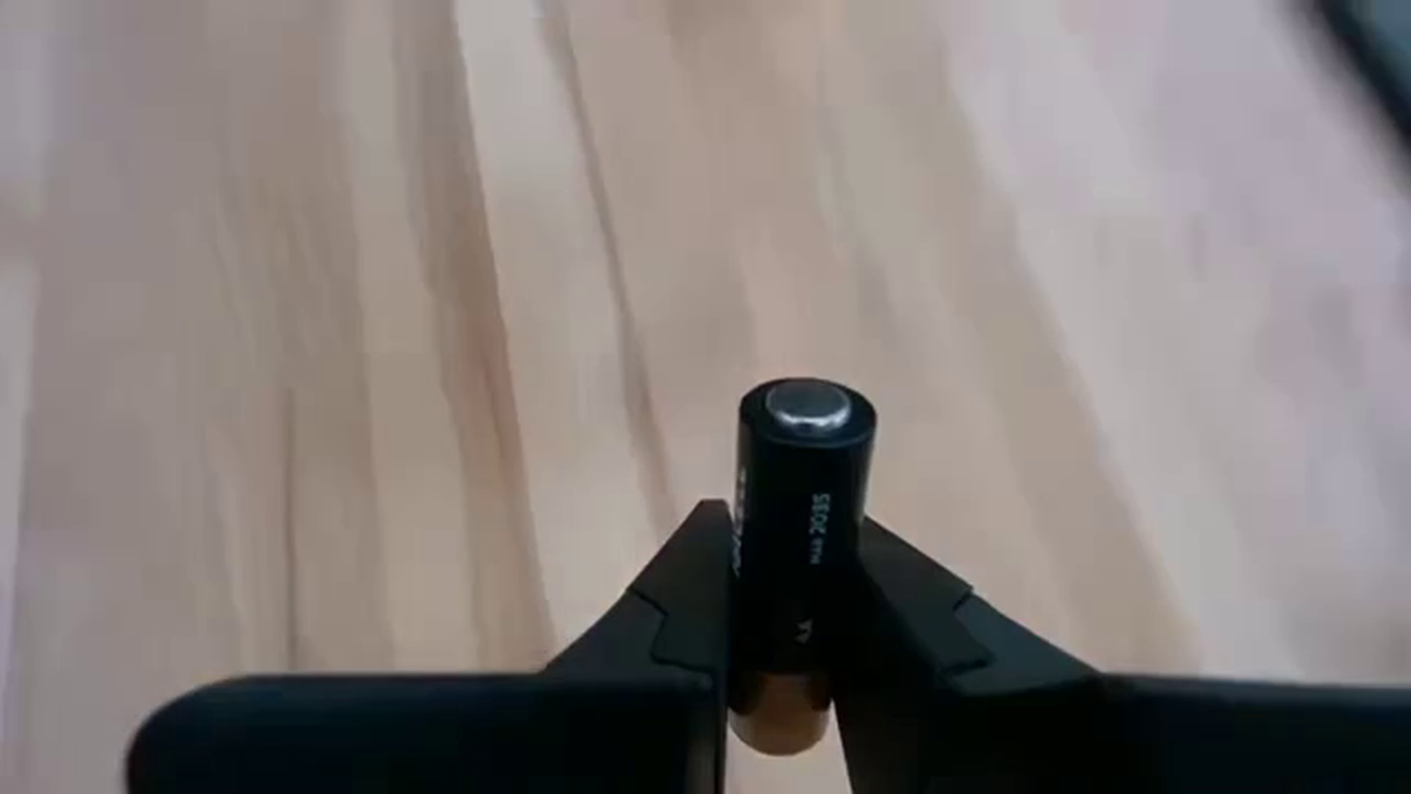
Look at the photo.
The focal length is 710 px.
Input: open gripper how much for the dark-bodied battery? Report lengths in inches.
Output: 0.5 inches
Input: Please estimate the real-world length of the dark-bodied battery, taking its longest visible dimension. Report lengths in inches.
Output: 1.4 inches
